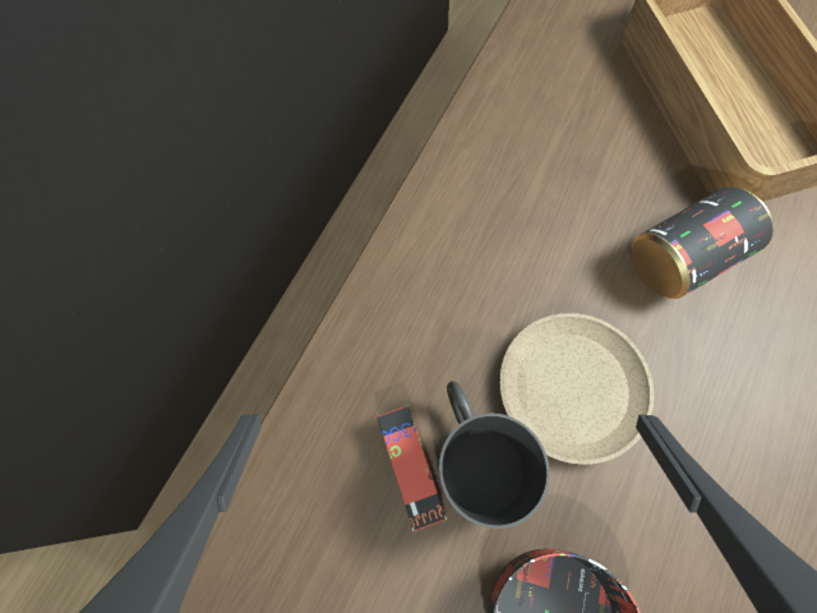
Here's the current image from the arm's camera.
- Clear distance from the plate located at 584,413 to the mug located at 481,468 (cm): 0.8 cm
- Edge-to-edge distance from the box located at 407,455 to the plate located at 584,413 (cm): 8.7 cm
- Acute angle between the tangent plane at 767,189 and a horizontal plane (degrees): 90°
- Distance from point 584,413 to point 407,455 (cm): 17.9 cm
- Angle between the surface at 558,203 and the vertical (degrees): 90°
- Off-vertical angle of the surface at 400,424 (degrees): 90°
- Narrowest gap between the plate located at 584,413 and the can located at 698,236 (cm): 5.9 cm
